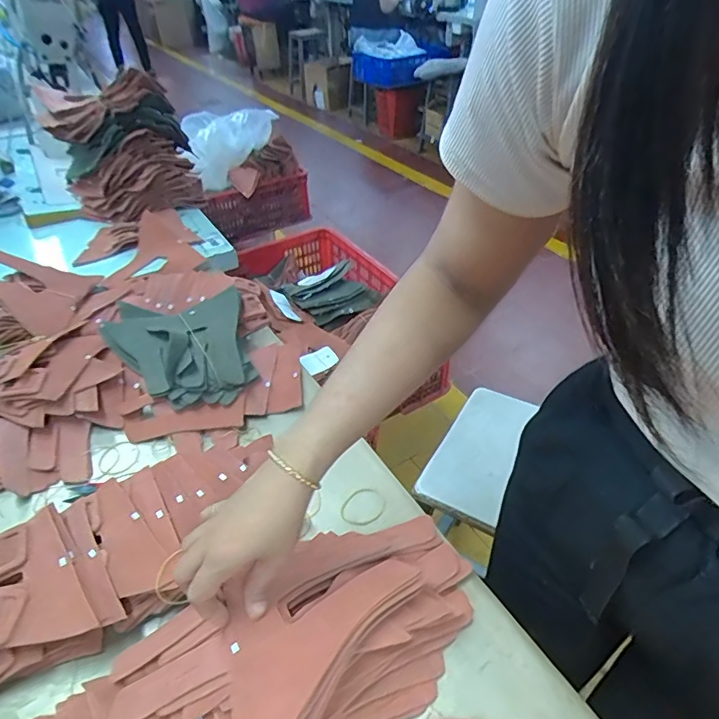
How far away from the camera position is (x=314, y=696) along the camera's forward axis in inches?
14.04

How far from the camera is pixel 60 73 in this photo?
1007 mm

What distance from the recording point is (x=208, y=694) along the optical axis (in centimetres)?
38.5

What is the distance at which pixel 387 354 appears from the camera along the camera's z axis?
0.408 metres

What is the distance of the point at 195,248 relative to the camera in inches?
38.40

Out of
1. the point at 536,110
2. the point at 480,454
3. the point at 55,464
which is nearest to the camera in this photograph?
the point at 536,110

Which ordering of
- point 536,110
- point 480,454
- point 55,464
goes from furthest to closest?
point 480,454 > point 55,464 > point 536,110

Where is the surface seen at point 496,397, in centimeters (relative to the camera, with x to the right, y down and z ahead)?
(25.6, 7.1, 96.0)

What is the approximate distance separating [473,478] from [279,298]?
58.5 centimetres

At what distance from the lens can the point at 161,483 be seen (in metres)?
0.528

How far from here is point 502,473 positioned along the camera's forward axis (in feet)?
2.802

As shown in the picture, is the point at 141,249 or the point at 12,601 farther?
the point at 141,249

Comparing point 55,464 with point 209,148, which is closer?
point 55,464

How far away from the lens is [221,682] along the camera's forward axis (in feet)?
1.277

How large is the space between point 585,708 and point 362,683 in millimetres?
185

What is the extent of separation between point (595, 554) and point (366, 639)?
0.191 m

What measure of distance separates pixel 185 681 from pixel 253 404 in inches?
13.28

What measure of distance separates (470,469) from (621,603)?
1.558 ft

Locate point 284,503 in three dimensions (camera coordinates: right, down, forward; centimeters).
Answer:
(-5.6, 10.8, 38.4)

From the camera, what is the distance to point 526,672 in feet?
1.444

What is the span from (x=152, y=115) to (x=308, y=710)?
981 mm

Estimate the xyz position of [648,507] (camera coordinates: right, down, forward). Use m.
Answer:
(0.200, 0.102, 0.354)

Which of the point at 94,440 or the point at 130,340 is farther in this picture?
the point at 130,340
